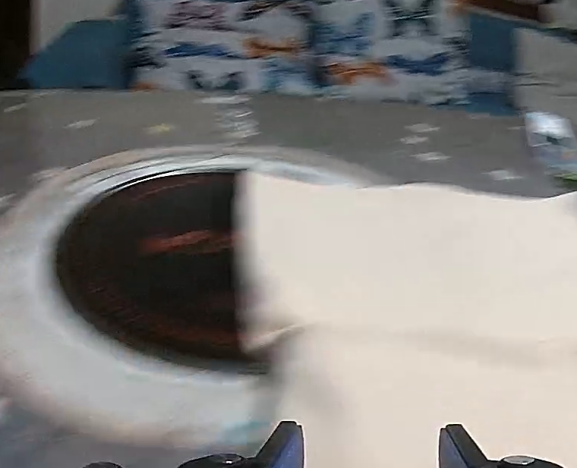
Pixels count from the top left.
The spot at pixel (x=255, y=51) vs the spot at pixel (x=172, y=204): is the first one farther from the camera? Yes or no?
yes
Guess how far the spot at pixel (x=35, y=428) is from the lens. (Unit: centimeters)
20.4cm
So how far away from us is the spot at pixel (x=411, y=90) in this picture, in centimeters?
201.7cm
